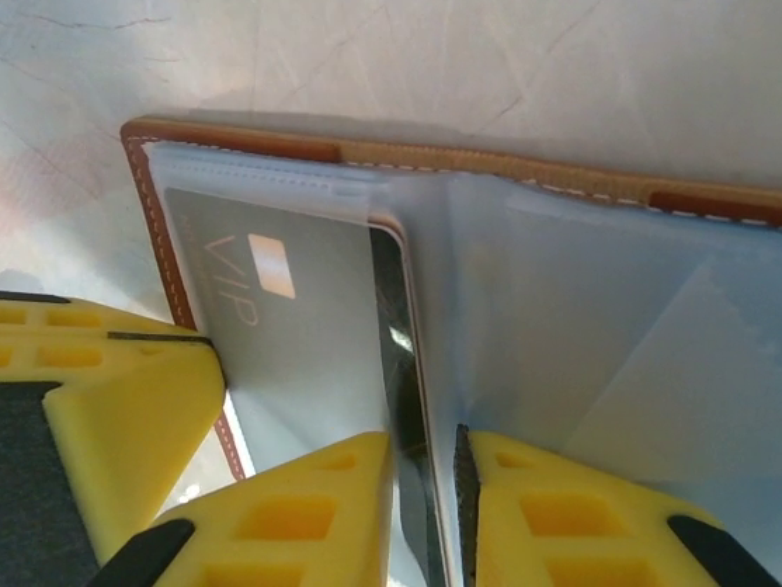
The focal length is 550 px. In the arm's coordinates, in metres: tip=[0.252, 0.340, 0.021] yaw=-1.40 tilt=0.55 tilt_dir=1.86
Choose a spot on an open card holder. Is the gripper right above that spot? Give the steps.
Open card holder: pixel (256, 146)
Spot straight below the gripper: (431, 453)
Error right in the picture ≈ -0.038 m
Error up in the picture ≈ 0.047 m
Picture right, in the arm's axes = (cos(yaw), sin(yaw)) = (cos(-1.40), sin(-1.40)) = (0.170, -0.985)
Picture up, in the arm's axes = (-sin(yaw), cos(yaw)) = (0.985, 0.170)
Move = error right · picture right + error up · picture up = -0.038 · (0.170, -0.985) + 0.047 · (0.985, 0.170) = (0.040, 0.045) m
New position = tip + move = (0.252, 0.340) + (0.040, 0.045) = (0.292, 0.385) m
Distance to move = √(0.040² + 0.045²) = 0.060 m
Lined up (within 0.02 m)? 0.060 ≥ 0.02, so no
